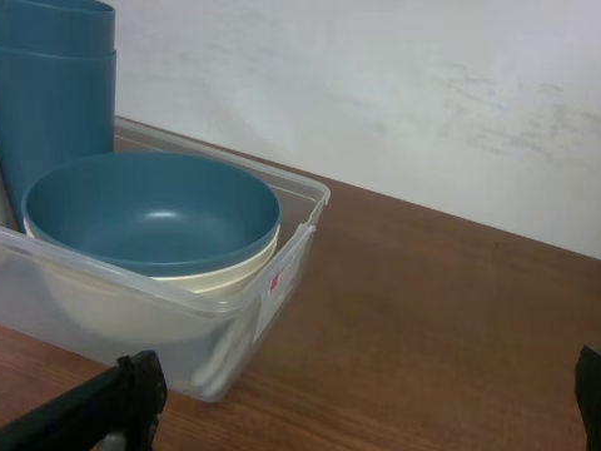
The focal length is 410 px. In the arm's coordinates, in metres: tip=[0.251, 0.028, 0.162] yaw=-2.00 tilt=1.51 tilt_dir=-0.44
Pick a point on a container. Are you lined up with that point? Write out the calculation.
Container: at (8, 295)
Where the gripper would land, going straight down: below the picture
Error right in the picture ≈ -0.198 m
Error up in the picture ≈ 0.134 m
Picture right, in the arm's axes = (cos(yaw), sin(yaw)) = (cos(-2.00), sin(-2.00)) = (-0.416, -0.909)
Picture up, in the arm's axes = (-sin(yaw), cos(yaw)) = (0.909, -0.416)
Move = error right × picture right + error up × picture up = -0.198 × (-0.416, -0.909) + 0.134 × (0.909, -0.416) = (0.204, 0.124) m
Target = tip + move = (0.251, 0.028) + (0.204, 0.124) = (0.455, 0.152) m
Length of the move = √(0.204² + 0.124²) = 0.239 m
Lined up (within 0.02 m)? 0.239 ≥ 0.02, so no
